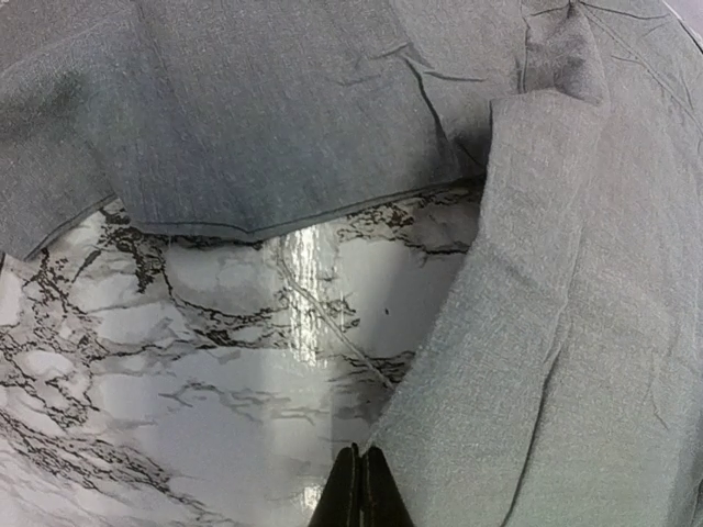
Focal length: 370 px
[INFO] the point at [76, 480] z distance from camera: 9.4 cm
[INFO] the point at [92, 211] depth (from camera): 10.5 cm
[INFO] front-most of the point at [573, 467], the point at [183, 451]: the point at [183, 451]
[INFO] distance from camera to the point at [248, 452]: 11.3 cm
[INFO] the point at [53, 284] camera range: 9.9 cm
